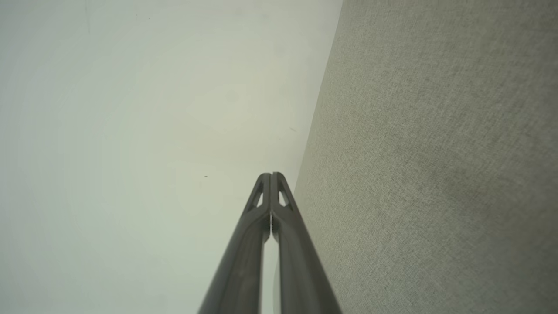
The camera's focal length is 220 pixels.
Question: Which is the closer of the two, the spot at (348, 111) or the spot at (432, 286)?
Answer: The spot at (432, 286)

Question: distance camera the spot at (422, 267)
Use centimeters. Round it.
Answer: 15 cm

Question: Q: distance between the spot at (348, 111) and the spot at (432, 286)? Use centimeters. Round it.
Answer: 21 cm

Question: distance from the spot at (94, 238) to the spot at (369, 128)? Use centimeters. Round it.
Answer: 76 cm

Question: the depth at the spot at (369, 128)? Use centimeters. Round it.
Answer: 23 cm

